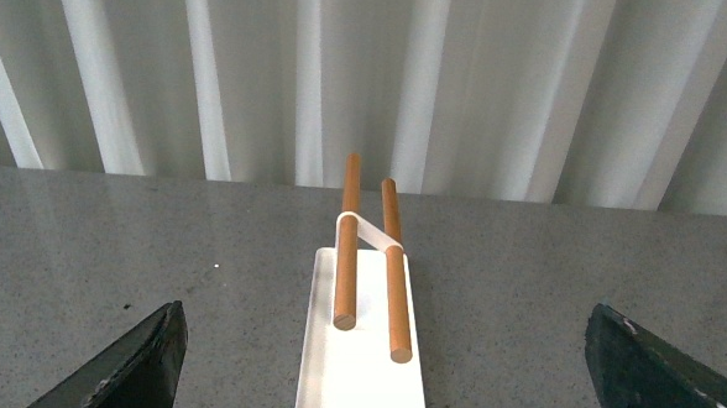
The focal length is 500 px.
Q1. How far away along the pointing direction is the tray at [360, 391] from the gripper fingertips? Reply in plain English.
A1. 0.217 metres forward.

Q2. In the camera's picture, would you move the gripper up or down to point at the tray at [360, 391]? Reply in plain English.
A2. Should be down.

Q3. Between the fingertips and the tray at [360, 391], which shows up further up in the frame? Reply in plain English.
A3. The fingertips are further up in the frame.

